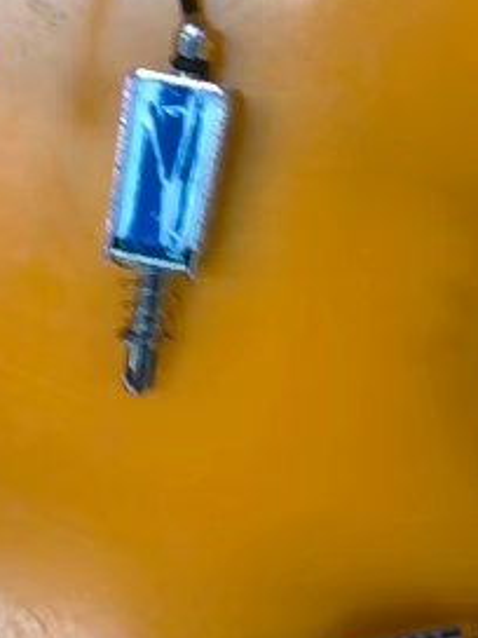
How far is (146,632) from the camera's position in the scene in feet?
0.584

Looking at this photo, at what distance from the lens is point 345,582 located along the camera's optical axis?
0.172 metres

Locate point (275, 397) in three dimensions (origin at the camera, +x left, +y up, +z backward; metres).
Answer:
(-0.007, -0.014, -0.166)

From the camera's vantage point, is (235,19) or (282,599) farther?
(282,599)

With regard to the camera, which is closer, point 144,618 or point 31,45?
point 31,45

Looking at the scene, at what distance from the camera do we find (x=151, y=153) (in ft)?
0.478

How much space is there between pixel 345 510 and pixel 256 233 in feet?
0.175

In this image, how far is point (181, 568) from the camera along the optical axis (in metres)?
0.175

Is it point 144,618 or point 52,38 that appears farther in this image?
point 144,618

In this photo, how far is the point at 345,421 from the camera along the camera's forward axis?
6.51 inches

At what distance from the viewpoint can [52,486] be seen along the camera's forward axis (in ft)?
0.569

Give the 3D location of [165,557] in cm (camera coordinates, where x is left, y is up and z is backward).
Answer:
(1.4, -4.5, -17.4)

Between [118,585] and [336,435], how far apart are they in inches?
2.01

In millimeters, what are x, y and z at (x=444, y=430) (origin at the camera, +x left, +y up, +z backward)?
(-37, -20, -164)

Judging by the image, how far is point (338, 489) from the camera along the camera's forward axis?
0.168 metres

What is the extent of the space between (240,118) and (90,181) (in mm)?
28

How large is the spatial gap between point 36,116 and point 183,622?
0.097 m

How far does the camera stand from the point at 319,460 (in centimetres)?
16.7

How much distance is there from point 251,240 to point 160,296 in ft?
0.062

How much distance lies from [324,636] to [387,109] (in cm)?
9.9

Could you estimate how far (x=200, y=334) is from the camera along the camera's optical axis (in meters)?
0.165
